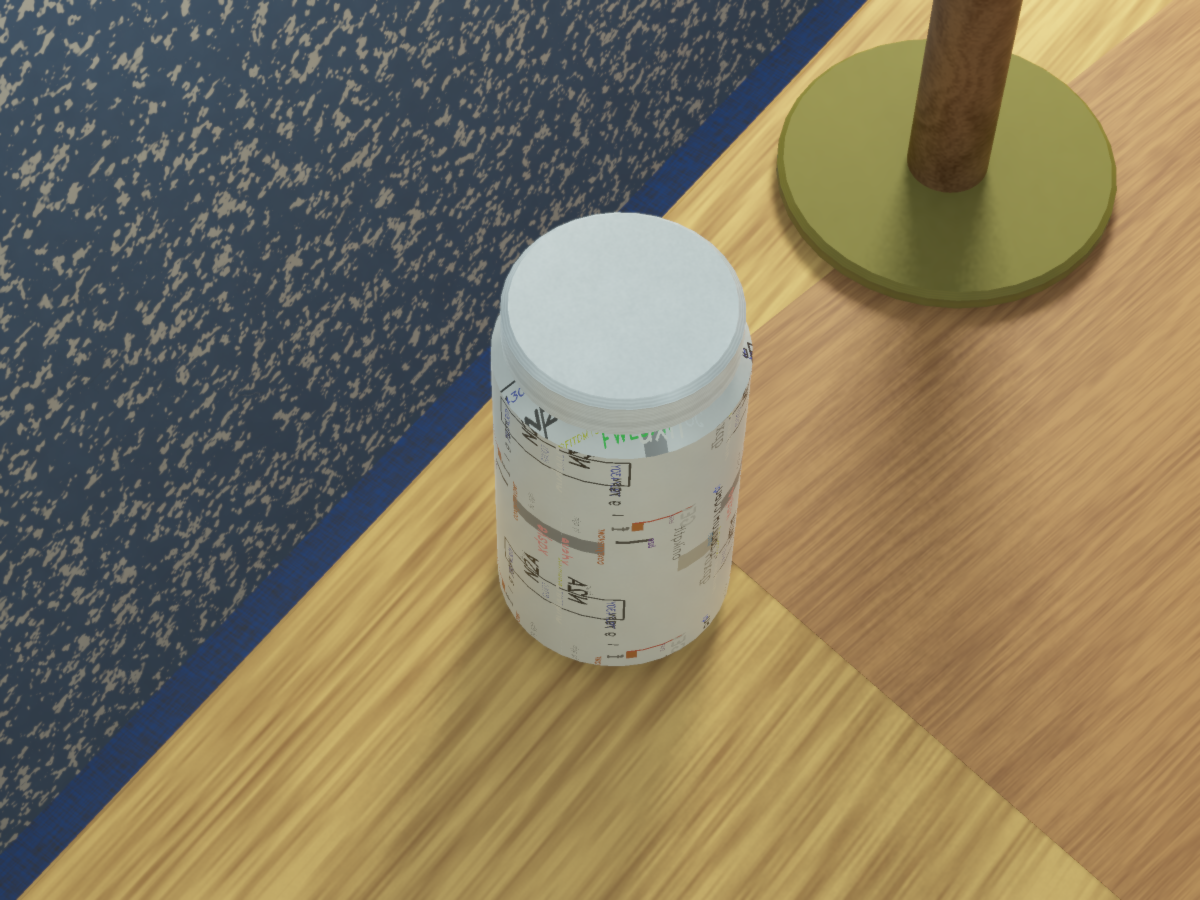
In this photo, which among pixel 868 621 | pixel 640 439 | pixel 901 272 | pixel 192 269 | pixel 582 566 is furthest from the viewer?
pixel 192 269

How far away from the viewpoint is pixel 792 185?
0.867 metres

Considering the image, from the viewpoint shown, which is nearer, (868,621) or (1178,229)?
(868,621)

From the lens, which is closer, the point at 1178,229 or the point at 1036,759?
the point at 1036,759

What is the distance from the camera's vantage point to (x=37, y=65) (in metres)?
1.068

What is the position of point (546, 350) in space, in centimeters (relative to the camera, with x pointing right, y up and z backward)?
(-1.3, 2.5, -67.4)

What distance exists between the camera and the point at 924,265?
84.9 cm

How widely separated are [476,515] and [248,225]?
509 millimetres

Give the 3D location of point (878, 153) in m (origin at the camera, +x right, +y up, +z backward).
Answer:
(0.091, 0.097, -0.875)

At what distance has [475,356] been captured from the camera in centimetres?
159.2

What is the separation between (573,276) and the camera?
0.687 meters

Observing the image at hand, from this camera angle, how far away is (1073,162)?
874mm

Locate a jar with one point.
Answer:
(618, 436)

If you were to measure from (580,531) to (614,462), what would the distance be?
0.120ft

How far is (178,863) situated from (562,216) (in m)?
0.893

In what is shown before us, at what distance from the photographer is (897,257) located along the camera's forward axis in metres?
0.851

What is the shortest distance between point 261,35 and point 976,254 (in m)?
0.457

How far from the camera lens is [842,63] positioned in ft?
2.941
